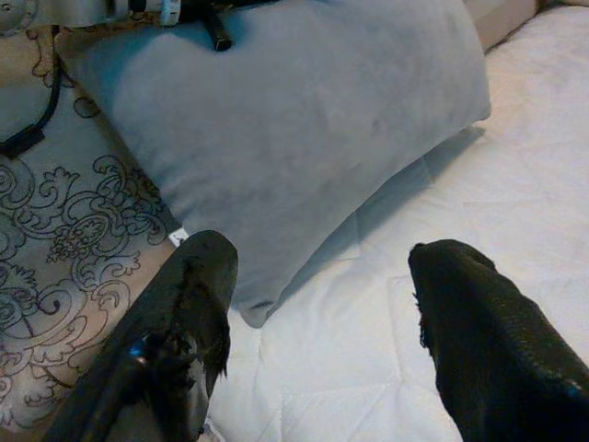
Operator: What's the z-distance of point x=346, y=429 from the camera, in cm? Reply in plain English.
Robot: In this image, the depth of point x=346, y=429 is roughly 24.3 cm.
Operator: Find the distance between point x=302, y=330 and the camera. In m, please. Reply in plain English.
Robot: Point x=302, y=330 sits 0.298 m from the camera.
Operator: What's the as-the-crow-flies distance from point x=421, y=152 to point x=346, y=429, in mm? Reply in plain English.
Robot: Point x=346, y=429 lies at a distance from point x=421, y=152 of about 247 mm.
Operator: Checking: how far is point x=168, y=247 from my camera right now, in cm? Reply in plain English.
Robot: The distance from the camera to point x=168, y=247 is 32.4 cm.
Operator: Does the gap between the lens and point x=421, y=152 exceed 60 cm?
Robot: No
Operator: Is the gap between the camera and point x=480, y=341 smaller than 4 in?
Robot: Yes
